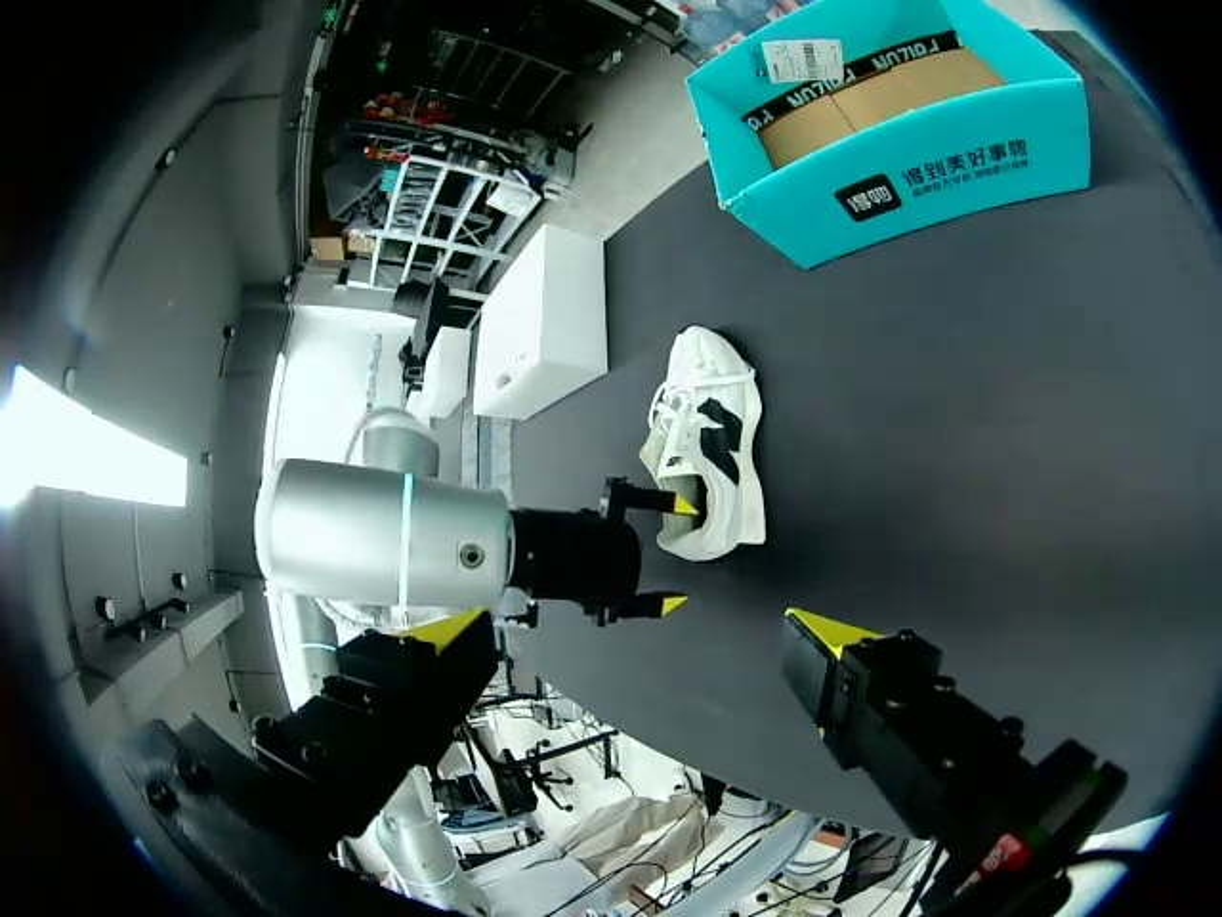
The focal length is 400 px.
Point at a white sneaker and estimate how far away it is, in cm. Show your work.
Position in the image: (707, 411)
Edges: (644, 445), (750, 442)
Size in pixels = √((750 - 644)² + (445 - 442)²) = 106 px
Physical size ≈ 12.5 cm
Distance = focal length × physical size / size in pixels = 400 × 12.5 / 106 = 47.2 cm
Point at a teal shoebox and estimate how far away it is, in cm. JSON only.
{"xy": [850, 182], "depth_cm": 25.1}
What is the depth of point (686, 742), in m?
0.519
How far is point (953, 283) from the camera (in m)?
0.269
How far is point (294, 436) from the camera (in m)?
3.308
